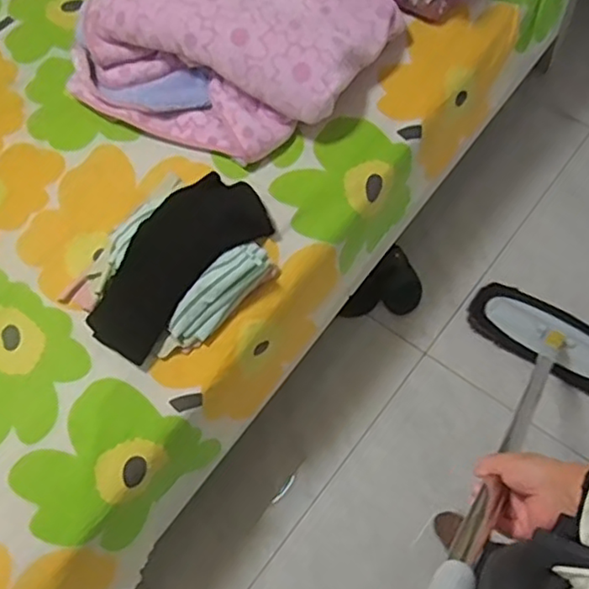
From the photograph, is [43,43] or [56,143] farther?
[43,43]

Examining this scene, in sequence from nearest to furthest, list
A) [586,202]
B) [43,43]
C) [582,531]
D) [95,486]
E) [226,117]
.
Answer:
[582,531]
[95,486]
[226,117]
[43,43]
[586,202]

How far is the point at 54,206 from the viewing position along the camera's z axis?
1.16 m

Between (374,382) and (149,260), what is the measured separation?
67.4 centimetres

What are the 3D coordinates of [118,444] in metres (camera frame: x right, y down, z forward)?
(-0.265, 0.228, 0.951)

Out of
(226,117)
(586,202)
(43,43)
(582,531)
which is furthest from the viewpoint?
(586,202)

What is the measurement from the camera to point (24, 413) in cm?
99.2

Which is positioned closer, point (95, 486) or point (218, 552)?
point (95, 486)

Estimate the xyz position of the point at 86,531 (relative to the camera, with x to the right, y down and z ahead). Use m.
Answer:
(-0.309, 0.352, 0.927)

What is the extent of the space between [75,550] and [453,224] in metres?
1.19

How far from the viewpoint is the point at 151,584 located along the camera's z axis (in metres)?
1.32

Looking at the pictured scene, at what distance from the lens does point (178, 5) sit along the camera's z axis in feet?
3.67

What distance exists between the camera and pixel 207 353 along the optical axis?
1.02m

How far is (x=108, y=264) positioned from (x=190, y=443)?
0.32 m

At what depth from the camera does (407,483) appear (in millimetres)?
1419

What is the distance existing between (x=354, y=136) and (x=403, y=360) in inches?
23.08

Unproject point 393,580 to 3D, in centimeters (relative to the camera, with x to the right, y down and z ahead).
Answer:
(21.6, 62.3, 134.4)

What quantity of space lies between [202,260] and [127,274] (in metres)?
0.12

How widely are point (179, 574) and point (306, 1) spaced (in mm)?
1168

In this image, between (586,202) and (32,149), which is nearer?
(32,149)

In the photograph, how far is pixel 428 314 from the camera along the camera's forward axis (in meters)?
1.54

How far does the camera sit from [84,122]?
1.23m

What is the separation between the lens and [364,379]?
4.893 ft
